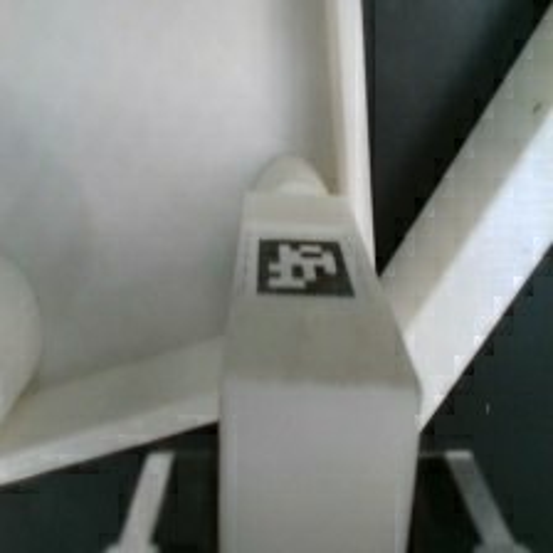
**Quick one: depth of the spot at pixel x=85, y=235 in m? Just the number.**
0.145

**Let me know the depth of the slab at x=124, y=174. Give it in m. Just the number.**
0.141

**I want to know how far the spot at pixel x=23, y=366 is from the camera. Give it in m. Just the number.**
0.145

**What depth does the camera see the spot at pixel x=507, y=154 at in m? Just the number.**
0.125

